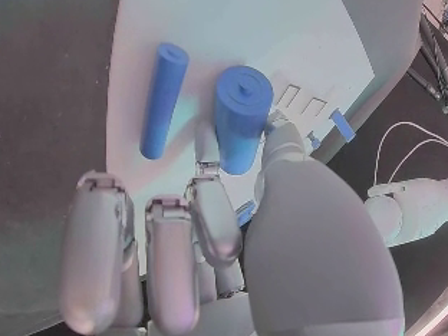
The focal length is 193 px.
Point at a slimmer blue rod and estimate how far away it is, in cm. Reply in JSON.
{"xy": [162, 96], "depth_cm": 7.6}
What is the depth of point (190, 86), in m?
0.099
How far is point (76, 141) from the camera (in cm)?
7.7
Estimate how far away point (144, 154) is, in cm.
9.6
